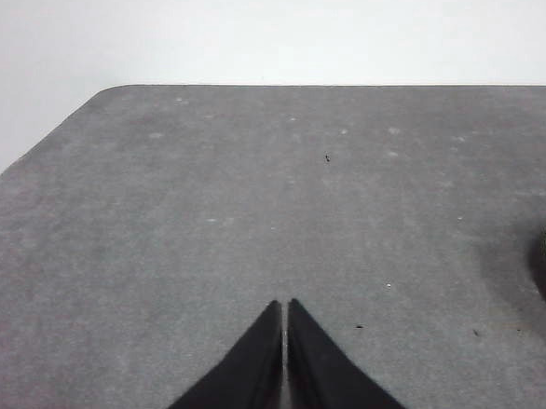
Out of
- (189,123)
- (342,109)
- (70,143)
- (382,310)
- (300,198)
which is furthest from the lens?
(342,109)

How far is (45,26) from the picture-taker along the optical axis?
66.2 centimetres

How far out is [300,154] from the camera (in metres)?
0.48

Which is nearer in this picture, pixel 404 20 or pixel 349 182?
pixel 349 182

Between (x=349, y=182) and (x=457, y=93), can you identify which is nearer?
(x=349, y=182)

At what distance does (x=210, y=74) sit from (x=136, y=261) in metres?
0.45

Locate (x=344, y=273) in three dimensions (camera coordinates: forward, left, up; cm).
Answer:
(30.9, -5.3, -5.1)

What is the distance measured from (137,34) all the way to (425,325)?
1.996 ft

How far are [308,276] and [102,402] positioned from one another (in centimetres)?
15.1

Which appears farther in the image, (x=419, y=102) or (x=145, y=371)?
(x=419, y=102)

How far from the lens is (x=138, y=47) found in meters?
0.68

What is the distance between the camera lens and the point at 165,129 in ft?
1.80

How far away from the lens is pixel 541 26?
0.65m

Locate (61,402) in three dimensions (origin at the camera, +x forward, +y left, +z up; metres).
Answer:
(0.226, 0.111, -0.105)

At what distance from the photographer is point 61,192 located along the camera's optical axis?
0.41 meters

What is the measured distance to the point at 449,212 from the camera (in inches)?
14.86

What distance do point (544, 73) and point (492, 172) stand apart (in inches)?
14.68

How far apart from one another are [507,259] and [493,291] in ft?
0.14

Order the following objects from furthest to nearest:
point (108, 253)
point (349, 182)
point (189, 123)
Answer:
point (189, 123) > point (349, 182) > point (108, 253)

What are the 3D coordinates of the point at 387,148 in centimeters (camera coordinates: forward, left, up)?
(49.4, -13.4, 6.6)

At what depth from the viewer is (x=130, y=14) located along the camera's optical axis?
0.65m

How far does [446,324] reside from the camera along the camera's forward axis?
0.27 meters

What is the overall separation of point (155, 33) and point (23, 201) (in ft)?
1.24
